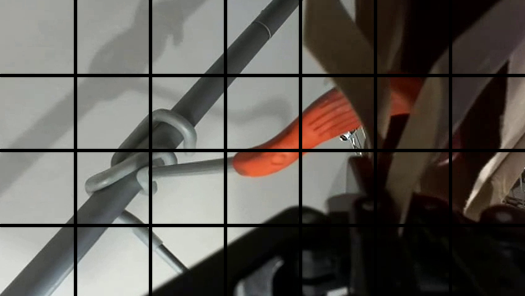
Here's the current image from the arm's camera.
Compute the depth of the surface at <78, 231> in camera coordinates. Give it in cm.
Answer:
Looks like 36.9 cm.
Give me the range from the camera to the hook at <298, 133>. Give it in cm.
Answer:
It's roughly 21.1 cm from the lens.
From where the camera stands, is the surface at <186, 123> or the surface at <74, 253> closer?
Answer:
The surface at <74, 253> is the nearer one.
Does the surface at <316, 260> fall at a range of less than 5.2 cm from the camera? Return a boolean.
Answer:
False
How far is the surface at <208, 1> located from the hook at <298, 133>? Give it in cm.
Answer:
~49.5 cm
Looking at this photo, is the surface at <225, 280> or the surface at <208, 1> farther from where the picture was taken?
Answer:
Probably the surface at <208, 1>.
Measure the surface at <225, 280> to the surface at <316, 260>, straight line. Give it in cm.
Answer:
Looks like 3.3 cm.
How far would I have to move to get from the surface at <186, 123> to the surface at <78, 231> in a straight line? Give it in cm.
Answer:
My estimate is 13.0 cm.
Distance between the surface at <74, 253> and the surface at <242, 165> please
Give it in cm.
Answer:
20.5 cm
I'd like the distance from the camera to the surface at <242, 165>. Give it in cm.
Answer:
Looks like 22.9 cm.
